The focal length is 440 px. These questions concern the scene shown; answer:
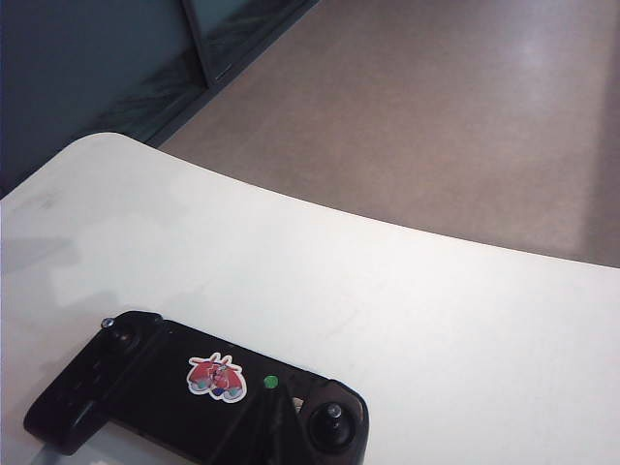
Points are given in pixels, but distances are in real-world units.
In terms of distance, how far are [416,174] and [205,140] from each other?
897 mm

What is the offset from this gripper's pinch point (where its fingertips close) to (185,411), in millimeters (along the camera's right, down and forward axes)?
(-79, 85, 204)

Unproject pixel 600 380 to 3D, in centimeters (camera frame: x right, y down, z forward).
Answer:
(20.5, 10.8, 31.9)

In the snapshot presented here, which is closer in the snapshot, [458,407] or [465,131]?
[458,407]

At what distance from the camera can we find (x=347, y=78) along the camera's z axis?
81.84 inches

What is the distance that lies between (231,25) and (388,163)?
117.2 centimetres

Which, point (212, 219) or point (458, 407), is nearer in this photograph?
point (458, 407)

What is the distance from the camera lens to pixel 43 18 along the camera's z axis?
1.371 m

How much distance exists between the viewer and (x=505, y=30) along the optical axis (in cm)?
217.3

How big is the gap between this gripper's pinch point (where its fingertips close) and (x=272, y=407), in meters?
0.003

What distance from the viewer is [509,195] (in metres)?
1.497

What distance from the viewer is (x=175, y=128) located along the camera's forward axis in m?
1.940

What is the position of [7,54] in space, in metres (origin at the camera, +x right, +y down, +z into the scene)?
(-0.917, -0.525, 1.306)

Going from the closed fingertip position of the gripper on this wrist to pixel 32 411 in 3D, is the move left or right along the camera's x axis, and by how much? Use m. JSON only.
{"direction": "left", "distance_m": 0.183}

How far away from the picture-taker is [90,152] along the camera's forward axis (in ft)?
1.832

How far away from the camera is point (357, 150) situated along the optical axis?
1739 millimetres

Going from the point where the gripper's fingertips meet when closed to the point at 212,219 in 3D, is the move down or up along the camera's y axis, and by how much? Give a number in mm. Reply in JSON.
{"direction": "up", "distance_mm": 49}

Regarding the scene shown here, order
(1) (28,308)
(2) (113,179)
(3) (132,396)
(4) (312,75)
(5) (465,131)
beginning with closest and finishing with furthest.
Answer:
(3) (132,396) → (1) (28,308) → (2) (113,179) → (5) (465,131) → (4) (312,75)

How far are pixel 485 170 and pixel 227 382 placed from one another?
1474mm

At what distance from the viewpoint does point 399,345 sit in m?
0.352

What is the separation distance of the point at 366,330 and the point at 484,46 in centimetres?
213.6

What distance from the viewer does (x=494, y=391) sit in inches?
12.64

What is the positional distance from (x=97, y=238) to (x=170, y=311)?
5.25 inches

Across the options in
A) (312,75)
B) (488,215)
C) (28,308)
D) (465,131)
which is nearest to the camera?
(28,308)

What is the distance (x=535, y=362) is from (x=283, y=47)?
2320mm

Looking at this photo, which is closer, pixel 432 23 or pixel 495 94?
pixel 495 94

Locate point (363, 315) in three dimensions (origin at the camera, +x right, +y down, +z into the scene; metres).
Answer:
(0.041, 0.071, 0.372)
